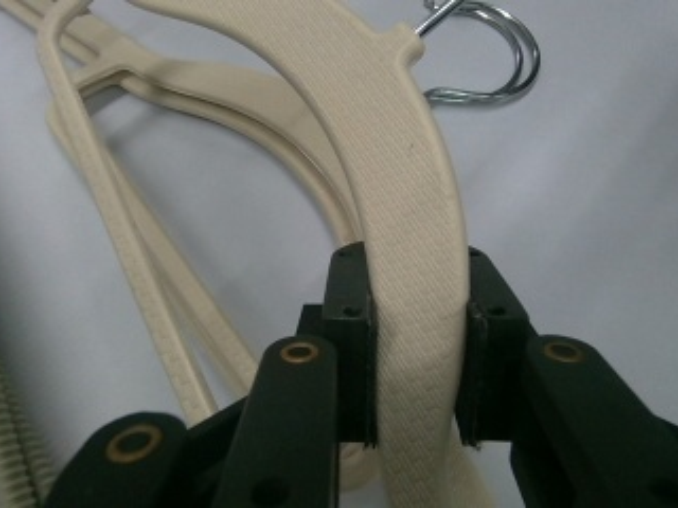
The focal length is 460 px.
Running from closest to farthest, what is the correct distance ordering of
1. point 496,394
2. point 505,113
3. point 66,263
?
point 496,394, point 66,263, point 505,113

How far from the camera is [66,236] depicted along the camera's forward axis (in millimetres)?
139

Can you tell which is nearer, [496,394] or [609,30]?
[496,394]

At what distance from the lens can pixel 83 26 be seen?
0.168m

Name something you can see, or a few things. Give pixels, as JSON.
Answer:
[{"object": "top hanger", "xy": [403, 180]}]

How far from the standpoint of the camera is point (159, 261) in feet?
0.421

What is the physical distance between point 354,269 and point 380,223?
0.039 feet

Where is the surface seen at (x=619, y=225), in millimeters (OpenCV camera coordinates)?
(88, -9, 139)

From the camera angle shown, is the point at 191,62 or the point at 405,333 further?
the point at 191,62

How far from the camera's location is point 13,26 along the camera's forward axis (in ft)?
0.582

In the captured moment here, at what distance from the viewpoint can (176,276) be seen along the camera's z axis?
0.126 meters

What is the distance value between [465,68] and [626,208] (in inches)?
2.90

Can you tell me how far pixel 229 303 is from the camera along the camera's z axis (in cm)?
12.9

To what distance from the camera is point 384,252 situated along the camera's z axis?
7.2cm

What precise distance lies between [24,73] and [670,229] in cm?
22.6

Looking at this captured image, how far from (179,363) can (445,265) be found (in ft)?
0.228

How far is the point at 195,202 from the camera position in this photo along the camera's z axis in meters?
0.145

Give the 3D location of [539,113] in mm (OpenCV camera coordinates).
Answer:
(70, -49, 156)
